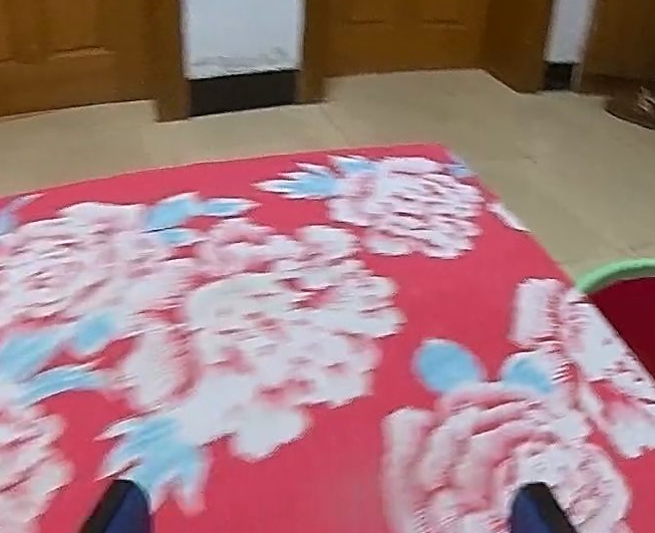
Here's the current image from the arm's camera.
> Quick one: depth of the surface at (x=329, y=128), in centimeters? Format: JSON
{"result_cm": 185}
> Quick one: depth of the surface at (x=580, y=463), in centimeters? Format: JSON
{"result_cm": 26}
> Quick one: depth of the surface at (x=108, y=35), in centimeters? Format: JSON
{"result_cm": 183}
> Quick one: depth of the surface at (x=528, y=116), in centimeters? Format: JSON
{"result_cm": 206}
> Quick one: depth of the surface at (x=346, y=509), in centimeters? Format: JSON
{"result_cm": 24}
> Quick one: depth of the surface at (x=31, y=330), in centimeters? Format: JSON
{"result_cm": 31}
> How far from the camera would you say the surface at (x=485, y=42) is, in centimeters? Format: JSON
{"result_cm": 237}
